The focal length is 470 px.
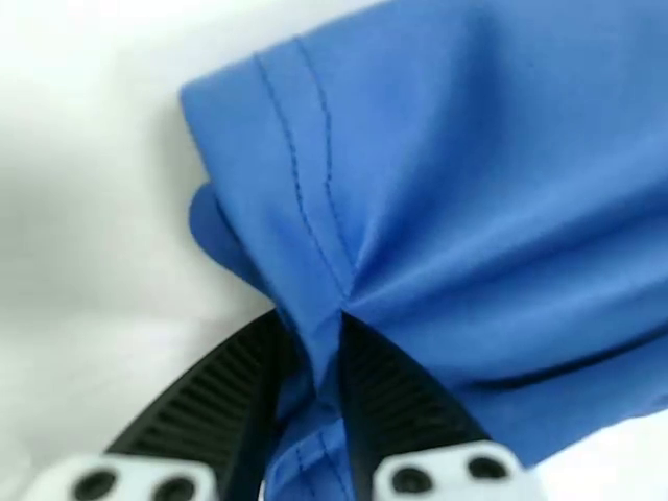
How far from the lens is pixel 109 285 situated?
11.4 centimetres

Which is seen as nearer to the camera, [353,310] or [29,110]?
[29,110]

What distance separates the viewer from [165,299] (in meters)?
0.118

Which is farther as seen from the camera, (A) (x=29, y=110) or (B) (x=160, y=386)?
(B) (x=160, y=386)

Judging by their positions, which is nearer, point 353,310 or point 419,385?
point 419,385

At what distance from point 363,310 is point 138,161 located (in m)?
0.067

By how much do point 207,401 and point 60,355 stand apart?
57 millimetres

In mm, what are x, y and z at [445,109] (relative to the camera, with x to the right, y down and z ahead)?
(26, -34, 112)

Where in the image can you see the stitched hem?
[314, 209]

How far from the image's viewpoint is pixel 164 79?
0.298 feet

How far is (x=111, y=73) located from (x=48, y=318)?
65 millimetres

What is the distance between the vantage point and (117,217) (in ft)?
0.342

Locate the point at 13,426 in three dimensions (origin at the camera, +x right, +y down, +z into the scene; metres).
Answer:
(-0.094, 0.051, 0.138)

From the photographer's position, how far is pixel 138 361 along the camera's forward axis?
0.128 m

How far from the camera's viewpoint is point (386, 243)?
0.404 ft

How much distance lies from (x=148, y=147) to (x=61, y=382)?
7.6 cm

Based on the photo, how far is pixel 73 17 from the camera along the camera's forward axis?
8.4 centimetres

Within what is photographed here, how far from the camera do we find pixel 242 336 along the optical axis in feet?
0.368
